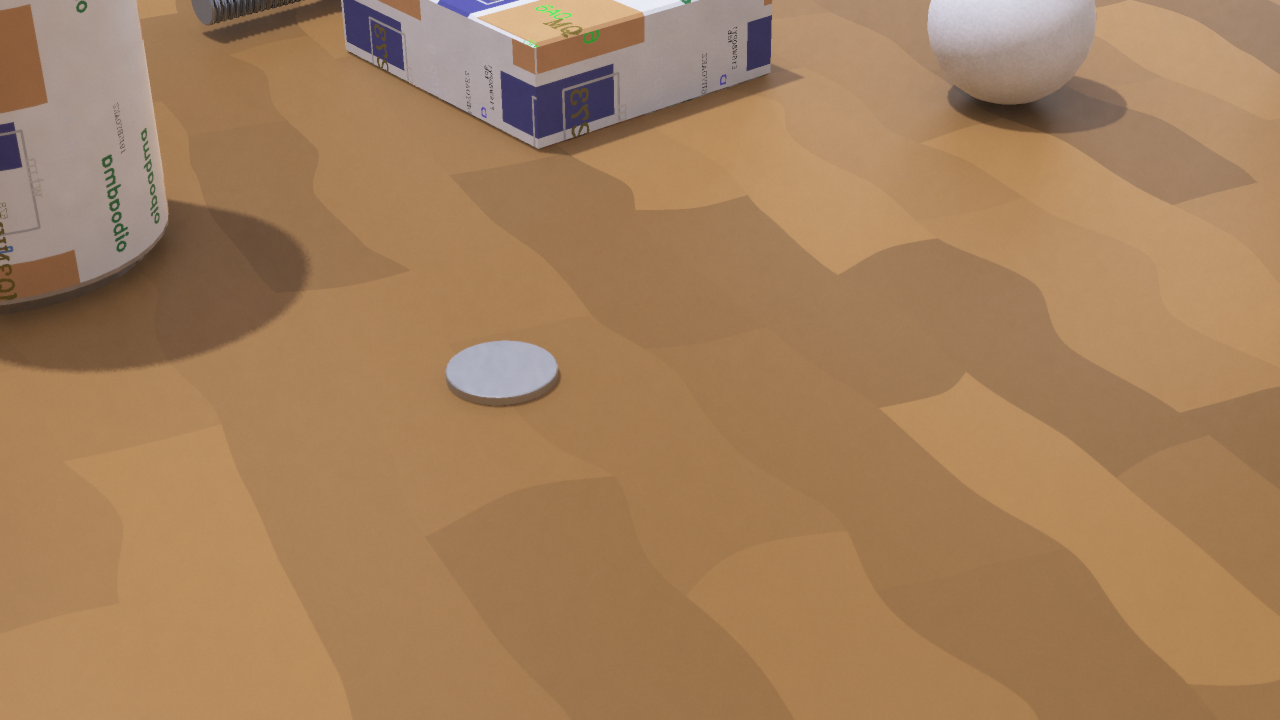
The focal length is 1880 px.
Question: distance from camera to the coin seen at (501, 373)? [inches] Answer in JSON.
Answer: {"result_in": 13.6}

Question: So how far away from us is pixel (68, 402) in this picture? [inches] Answer in JSON.
Answer: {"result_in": 13.5}

Question: Which would the camera see as farther away: pixel (1114, 186) or pixel (613, 367)? Answer in JSON.
Answer: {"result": "pixel (1114, 186)"}

